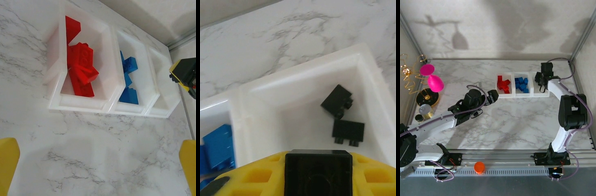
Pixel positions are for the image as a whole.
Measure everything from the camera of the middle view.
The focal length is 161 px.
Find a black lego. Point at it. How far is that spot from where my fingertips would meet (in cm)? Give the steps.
Where the fingertips would meet: pixel (318, 161), depth ≈ 9.3 cm
Black lego: pixel (318, 169), depth ≈ 7.3 cm
Ahead = object depth - fingertip depth = 7.3 - 9.3 = -2.0 cm
Right of the fingertips ≈ 0.0 cm
Down from the fingertips ≈ -0.4 cm
Distance = √(ahead² + right² + down²) = √((-2.0)² + 0.0² + (-0.4)²) = 2.0 cm
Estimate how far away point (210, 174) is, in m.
0.180
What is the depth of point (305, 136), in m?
0.198
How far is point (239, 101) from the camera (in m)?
0.140
